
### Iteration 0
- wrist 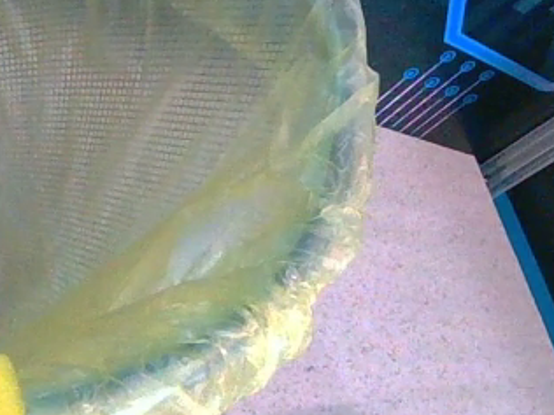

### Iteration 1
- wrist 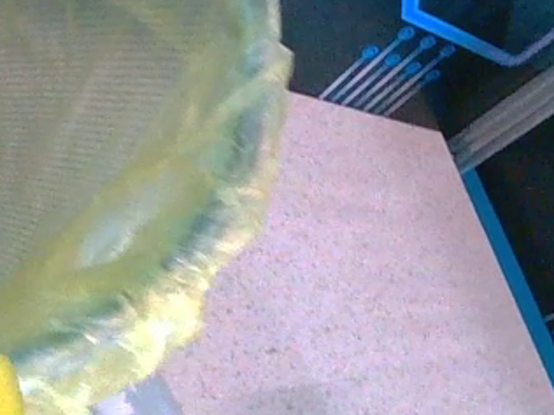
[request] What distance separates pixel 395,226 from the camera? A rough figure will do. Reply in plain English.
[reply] The scene depth at pixel 395,226 is 29 inches.
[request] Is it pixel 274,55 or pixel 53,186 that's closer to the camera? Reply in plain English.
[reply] Pixel 274,55 and pixel 53,186 differ in depth, and the closer of them is pixel 274,55.
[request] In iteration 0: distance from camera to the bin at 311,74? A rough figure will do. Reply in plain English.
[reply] The range from the camera to the bin at 311,74 is 9 inches.
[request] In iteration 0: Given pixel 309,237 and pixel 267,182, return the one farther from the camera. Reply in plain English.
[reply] Measured from the camera, the farther of pixel 309,237 and pixel 267,182 is pixel 267,182.
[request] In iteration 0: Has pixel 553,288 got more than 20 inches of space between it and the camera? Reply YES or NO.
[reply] YES
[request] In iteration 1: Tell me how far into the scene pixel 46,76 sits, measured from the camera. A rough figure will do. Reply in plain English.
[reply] The estimated depth of pixel 46,76 from the camera is 12 inches.
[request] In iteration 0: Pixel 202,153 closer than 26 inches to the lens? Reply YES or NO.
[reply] YES
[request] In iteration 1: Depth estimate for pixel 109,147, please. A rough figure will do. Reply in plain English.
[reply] The scene depth at pixel 109,147 is 11 inches.
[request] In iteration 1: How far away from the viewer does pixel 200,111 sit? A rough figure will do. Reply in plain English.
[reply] Measured from the camera, pixel 200,111 is 8 inches away.
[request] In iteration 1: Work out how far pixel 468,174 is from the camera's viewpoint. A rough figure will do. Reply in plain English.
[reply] Pixel 468,174 lies at roughly 37 inches from the camera.
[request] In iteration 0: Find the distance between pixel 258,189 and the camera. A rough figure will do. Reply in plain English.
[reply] In camera coordinates, pixel 258,189 has a depth of 8 inches.
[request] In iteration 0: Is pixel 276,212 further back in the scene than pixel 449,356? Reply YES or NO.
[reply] NO
